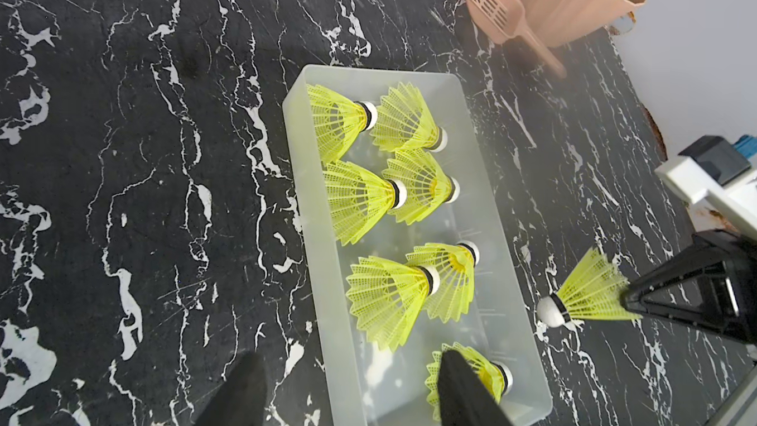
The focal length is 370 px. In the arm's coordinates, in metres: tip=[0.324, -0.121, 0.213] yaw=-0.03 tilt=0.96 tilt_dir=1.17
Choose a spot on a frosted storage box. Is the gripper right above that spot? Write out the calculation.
Frosted storage box: pixel (323, 249)
Spot straight below the gripper: (219, 344)
Offset right in the picture ≈ 0.059 m
Offset up in the picture ≈ 0.059 m
Picture right, in the arm's axes = (cos(yaw), sin(yaw)) = (cos(-0.03), sin(-0.03)) = (1.000, -0.030)
Picture up, in the arm's axes = (-sin(yaw), cos(yaw)) = (0.030, 1.000)
Move = offset right × picture right + offset up × picture up = 0.059 × (1.000, -0.030) + 0.059 × (0.030, 1.000) = (0.061, 0.057) m
New position = tip + move = (0.324, -0.121) + (0.061, 0.057) = (0.385, -0.064) m
Distance to move = √(0.061² + 0.057²) = 0.083 m
Lined up (within 0.02 m)? 0.083 ≥ 0.02, so no
